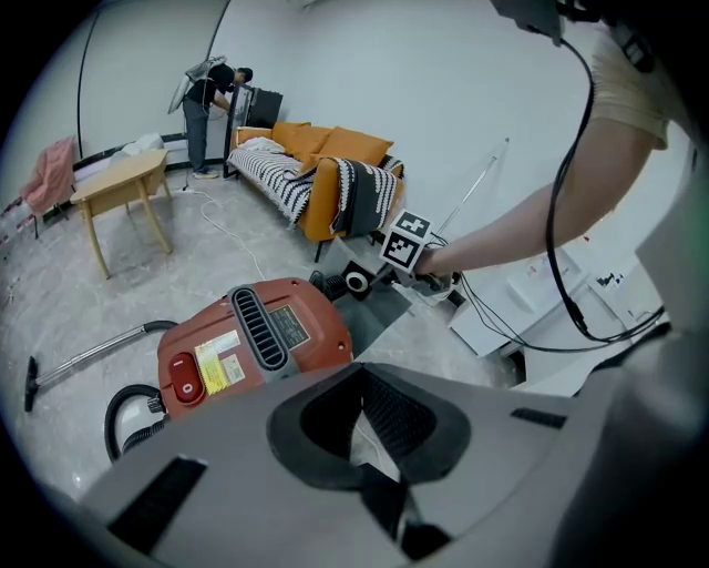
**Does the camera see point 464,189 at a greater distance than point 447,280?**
Yep.

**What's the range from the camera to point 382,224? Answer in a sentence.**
The distance between the lens and point 382,224 is 112.0 centimetres.

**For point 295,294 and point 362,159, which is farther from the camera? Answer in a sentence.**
Seen from the camera, of point 295,294 and point 362,159 the further one is point 362,159.

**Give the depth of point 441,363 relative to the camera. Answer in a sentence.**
The distance from the camera to point 441,363 is 75.9 centimetres.

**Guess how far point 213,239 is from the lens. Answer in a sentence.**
In camera coordinates, point 213,239 has a depth of 80.4 centimetres.

